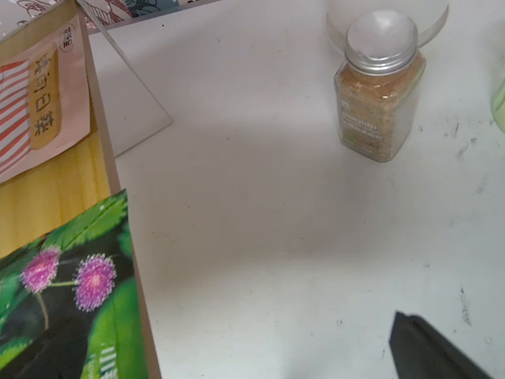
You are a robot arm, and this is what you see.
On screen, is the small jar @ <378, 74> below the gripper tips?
no
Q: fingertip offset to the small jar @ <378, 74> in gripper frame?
right: 3.5in; up: 1.3in; forward: 5.6in
